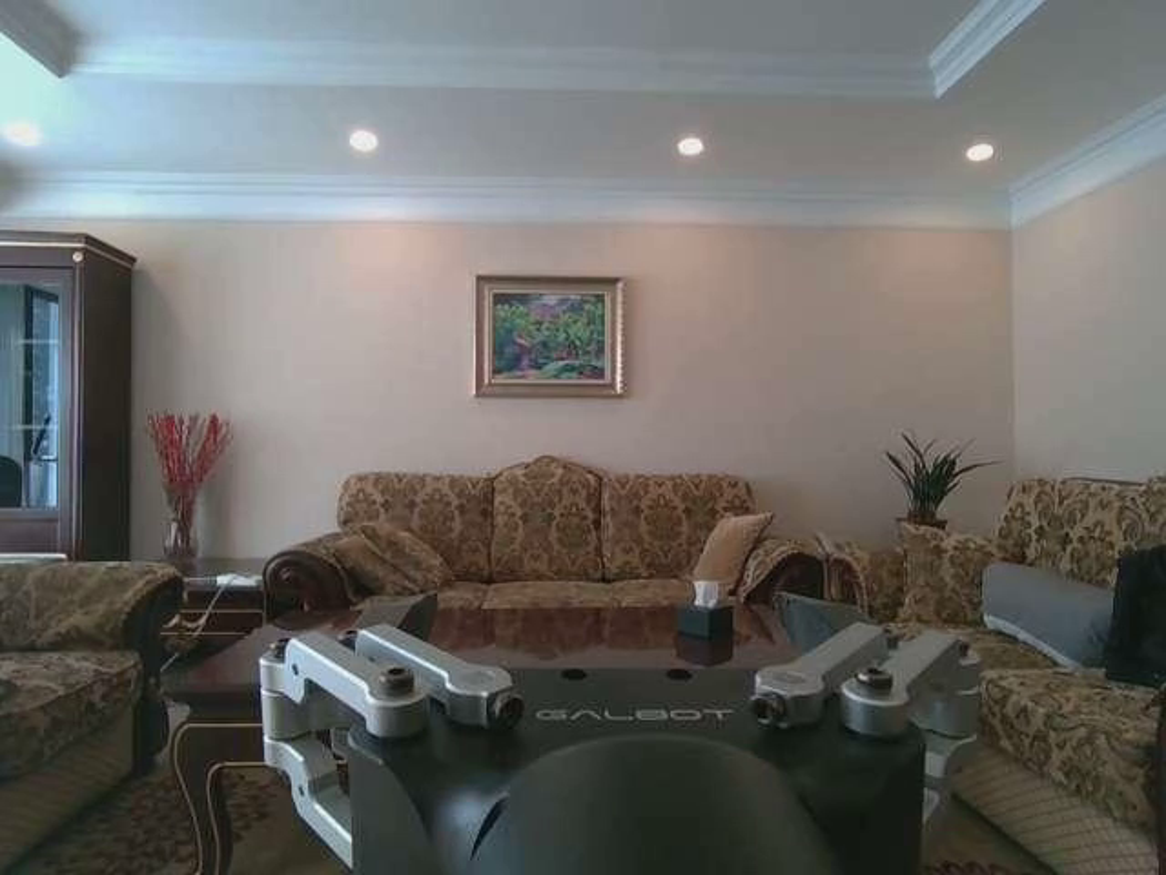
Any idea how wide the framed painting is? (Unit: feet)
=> 2.6 feet
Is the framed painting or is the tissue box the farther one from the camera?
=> the framed painting
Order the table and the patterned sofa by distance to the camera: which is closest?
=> the table
